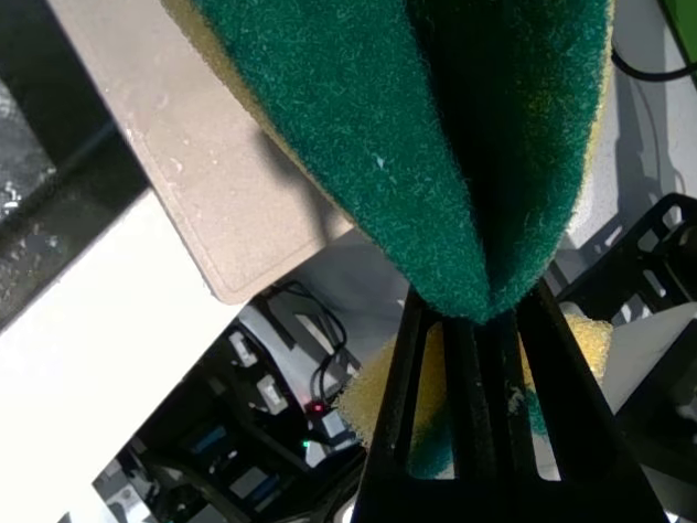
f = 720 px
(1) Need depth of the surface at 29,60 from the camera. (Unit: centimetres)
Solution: The camera is 62.7 cm from the surface at 29,60.
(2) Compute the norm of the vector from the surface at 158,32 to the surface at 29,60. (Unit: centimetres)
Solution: Around 21.8 cm.
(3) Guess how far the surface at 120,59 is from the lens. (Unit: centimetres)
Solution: Maybe 45.0 cm.
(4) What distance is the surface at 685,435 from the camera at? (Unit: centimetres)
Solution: Depth: 31.0 cm.
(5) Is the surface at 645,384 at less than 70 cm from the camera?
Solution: yes
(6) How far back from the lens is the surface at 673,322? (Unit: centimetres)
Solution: About 36.6 cm.
